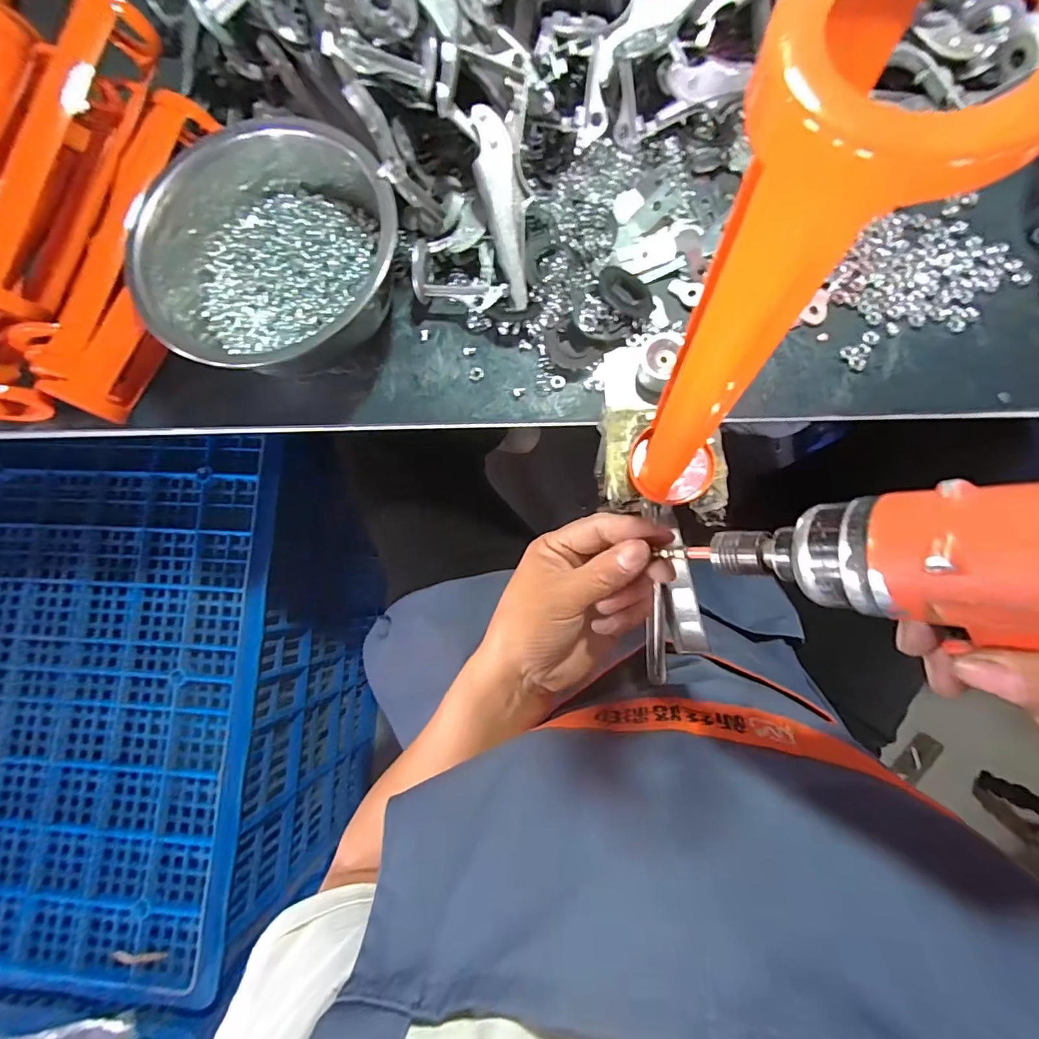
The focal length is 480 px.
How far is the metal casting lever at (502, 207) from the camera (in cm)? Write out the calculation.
Endpoints: (482, 104), (522, 310)
Physical size ≈ 15.1 cm
Size in the image = sqrt((522 - 482)^2 + (310 - 104)^2) = 210 px
Distance from the camera = focal length * physical size / size in the image = 480 * 15.1 / 210 = 34.5 cm
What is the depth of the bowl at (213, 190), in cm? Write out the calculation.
Endpoints: (126, 245), (397, 245)
Physical size ≈ 20.2 cm
Size in the image = 397 - 126 = 271 px
Distance from the camera = focal length * physical size / size in the image = 480 * 20.2 / 271 = 35.8 cm
